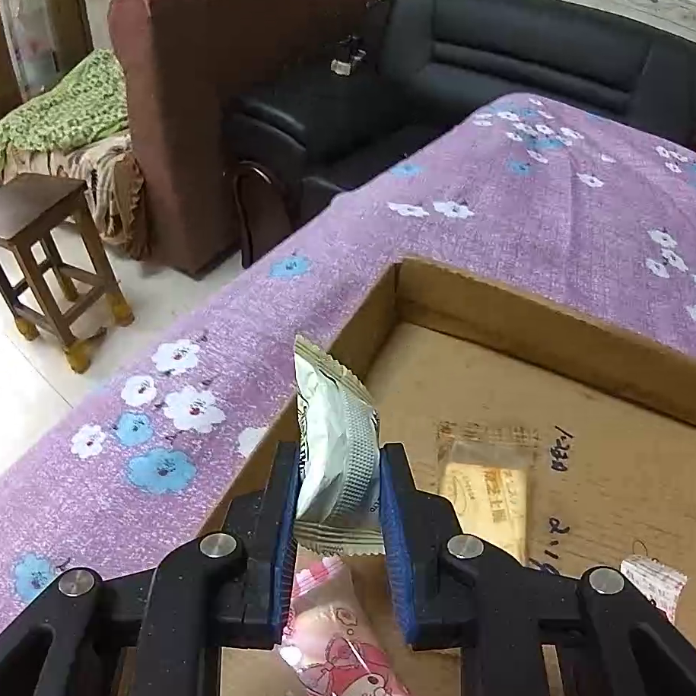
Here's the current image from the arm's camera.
Operator: the cartoon rabbit or the shallow brown cardboard box nearer to camera
1. the cartoon rabbit
2. the shallow brown cardboard box
Robot: 1
Operator: For the silver-green foil packet and the purple flowered tablecloth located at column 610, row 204, which is farther from the camera?
1. the purple flowered tablecloth
2. the silver-green foil packet
Robot: 1
Operator: How far are the black sofa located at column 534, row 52 and the brown armchair located at column 222, row 83 from each other?
1. 11.0 inches
2. 34.3 inches
3. 19.4 inches
Robot: 2
Operator: Can I get the width of the silver-green foil packet?
1. 1.6 inches
2. 0.8 inches
Robot: 2
